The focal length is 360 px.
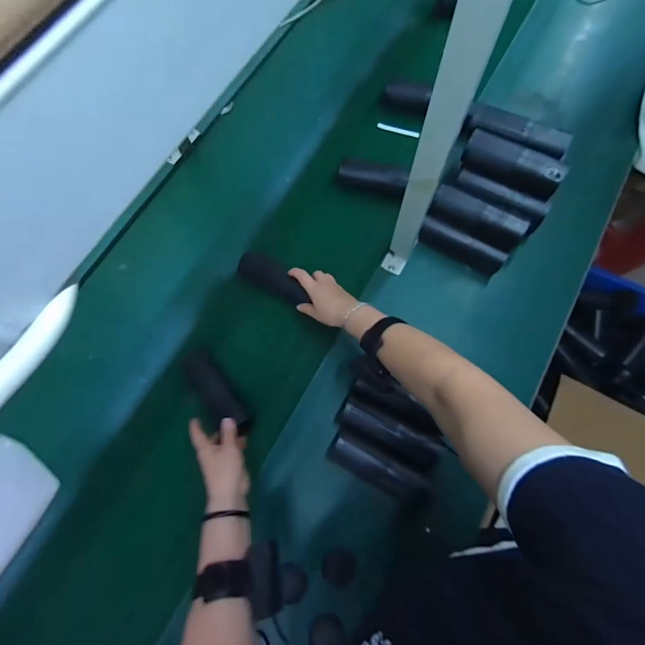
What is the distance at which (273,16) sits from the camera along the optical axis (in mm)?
118

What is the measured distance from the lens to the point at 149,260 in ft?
2.52

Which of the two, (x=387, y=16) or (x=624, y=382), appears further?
(x=624, y=382)

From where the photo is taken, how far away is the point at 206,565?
420 millimetres

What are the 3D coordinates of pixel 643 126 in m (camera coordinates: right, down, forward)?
(0.684, -0.417, 0.760)

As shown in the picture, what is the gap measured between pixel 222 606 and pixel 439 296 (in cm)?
57.5

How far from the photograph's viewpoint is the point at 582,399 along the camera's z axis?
1.02 m

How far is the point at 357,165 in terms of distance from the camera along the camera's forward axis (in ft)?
2.31

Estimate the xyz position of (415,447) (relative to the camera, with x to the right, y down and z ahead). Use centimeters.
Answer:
(14.3, 19.1, 54.7)

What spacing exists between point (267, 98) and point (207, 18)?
34.34 inches

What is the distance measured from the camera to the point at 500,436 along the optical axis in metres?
0.30

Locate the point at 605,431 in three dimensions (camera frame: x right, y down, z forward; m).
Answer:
(0.793, 0.306, 1.002)

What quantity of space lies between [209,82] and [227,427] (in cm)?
49.9

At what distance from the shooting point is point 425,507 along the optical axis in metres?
0.53

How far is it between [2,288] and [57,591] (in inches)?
29.71

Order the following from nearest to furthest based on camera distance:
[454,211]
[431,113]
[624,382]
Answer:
[431,113]
[454,211]
[624,382]

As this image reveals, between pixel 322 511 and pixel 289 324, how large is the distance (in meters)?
0.32

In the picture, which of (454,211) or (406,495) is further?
(454,211)

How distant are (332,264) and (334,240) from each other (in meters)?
0.04

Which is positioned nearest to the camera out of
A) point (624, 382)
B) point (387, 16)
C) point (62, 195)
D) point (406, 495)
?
point (62, 195)

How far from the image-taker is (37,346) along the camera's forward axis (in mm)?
88

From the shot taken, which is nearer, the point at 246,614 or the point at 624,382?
the point at 246,614

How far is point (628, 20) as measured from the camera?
78.8cm
